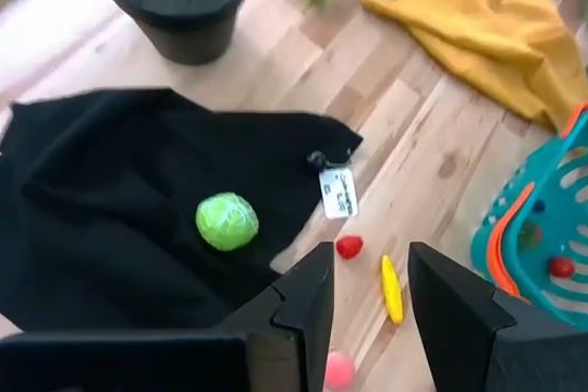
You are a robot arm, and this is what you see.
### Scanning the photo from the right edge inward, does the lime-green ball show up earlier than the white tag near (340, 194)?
No

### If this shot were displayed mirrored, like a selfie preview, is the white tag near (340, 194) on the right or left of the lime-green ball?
Left

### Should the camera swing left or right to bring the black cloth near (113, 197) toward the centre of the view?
Left

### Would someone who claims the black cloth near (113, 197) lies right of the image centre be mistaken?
Yes

